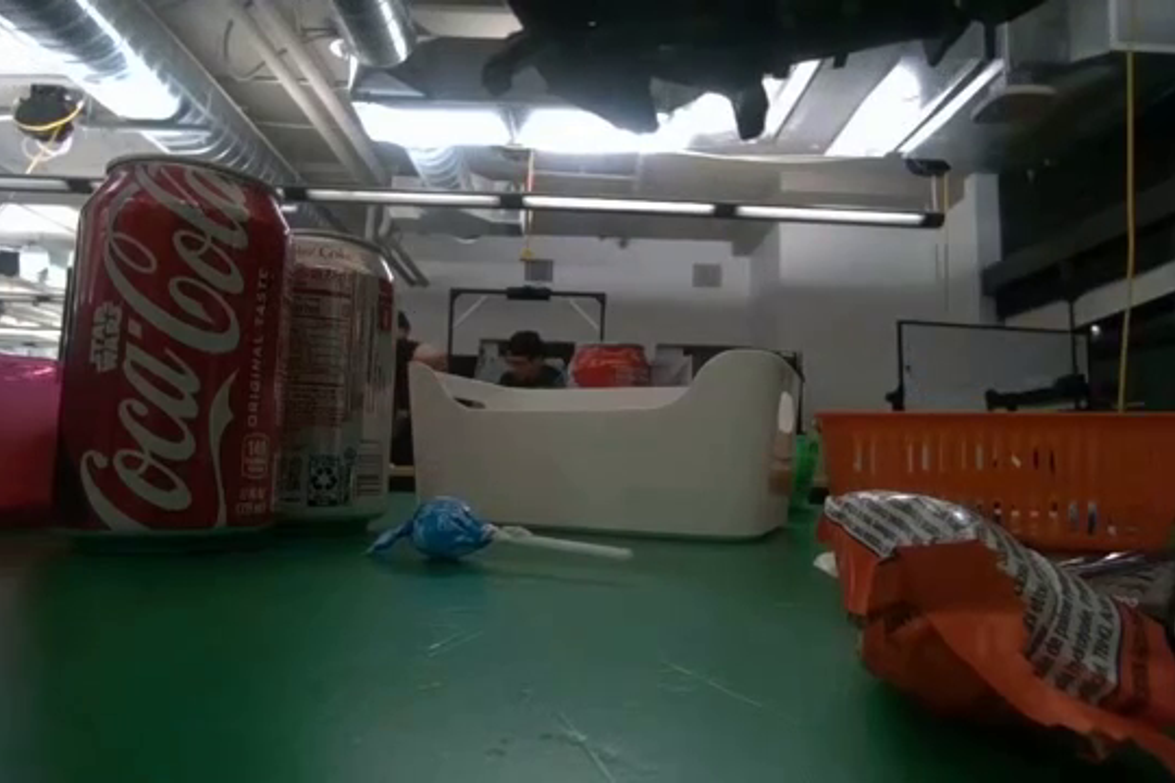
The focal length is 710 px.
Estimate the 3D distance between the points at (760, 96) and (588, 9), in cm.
17.1
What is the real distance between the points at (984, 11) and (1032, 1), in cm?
3.0
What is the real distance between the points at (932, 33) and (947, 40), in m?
0.019
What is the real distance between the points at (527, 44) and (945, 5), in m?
0.281
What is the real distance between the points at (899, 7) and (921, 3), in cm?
1.5
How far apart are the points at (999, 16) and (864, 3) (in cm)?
10.2
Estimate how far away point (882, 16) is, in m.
0.478
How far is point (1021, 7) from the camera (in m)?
0.488
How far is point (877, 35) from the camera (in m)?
0.490
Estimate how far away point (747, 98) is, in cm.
56.1
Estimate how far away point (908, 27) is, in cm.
48.7
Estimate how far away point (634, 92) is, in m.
0.485
